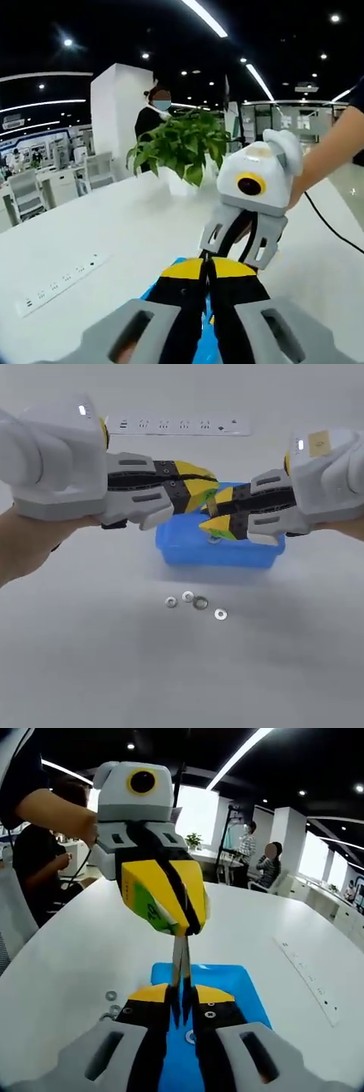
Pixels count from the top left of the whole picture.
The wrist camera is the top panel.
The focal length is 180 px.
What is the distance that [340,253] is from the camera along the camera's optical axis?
22.5 centimetres

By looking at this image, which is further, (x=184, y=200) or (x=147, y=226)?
(x=184, y=200)

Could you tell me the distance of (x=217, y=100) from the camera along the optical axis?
5.004 m

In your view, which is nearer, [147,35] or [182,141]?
[182,141]

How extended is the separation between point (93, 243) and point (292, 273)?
18.85 inches

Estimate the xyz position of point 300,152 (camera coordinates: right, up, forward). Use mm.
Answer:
(114, 29, 140)

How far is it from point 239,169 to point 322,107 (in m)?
6.210

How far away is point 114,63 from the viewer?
8.767 ft

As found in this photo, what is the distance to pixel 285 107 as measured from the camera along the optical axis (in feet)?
14.902

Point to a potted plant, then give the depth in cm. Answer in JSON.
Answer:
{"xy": [182, 150], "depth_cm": 57.9}

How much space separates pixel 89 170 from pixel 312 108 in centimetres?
612.9

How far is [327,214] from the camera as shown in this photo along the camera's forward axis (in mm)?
369

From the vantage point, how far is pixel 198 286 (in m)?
0.075

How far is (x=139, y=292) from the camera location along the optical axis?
257 millimetres

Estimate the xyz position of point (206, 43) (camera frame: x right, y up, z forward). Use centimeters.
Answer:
(37.0, 269.7, 262.1)

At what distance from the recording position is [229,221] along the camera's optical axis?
0.602ft

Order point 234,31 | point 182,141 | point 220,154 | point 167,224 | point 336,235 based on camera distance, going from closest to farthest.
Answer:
point 336,235, point 167,224, point 182,141, point 220,154, point 234,31

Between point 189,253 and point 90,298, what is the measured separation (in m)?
0.233
